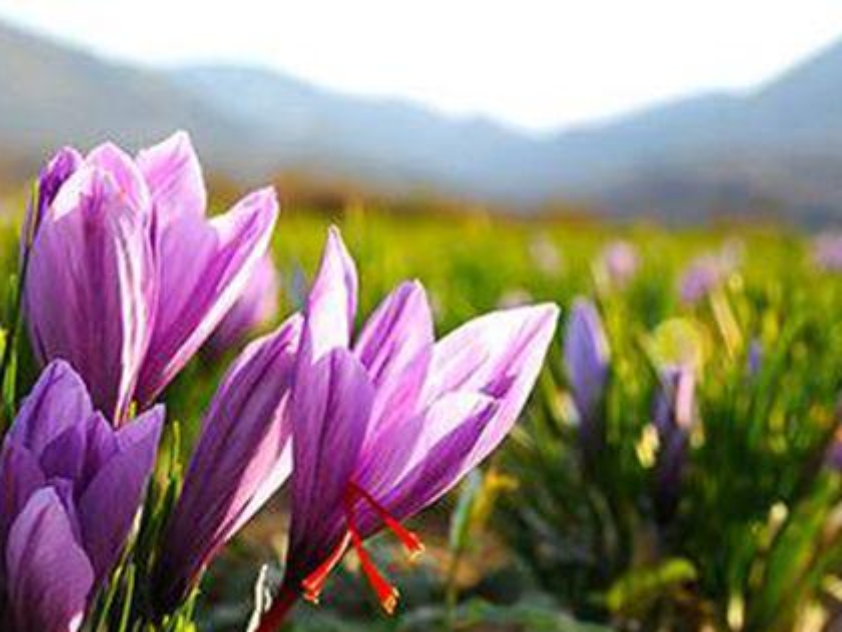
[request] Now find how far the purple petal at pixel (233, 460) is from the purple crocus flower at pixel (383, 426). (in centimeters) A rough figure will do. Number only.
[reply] 2
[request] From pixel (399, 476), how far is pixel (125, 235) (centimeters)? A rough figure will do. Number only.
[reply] 5
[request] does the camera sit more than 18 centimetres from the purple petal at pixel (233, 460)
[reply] yep
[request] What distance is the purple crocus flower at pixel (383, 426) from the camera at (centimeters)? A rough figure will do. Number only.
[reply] 32
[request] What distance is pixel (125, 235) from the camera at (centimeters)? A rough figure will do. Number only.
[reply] 32
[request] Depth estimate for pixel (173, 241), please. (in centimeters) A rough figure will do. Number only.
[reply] 33
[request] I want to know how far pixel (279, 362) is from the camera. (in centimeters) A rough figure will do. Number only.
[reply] 33
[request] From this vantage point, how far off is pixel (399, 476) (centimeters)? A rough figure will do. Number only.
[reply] 32
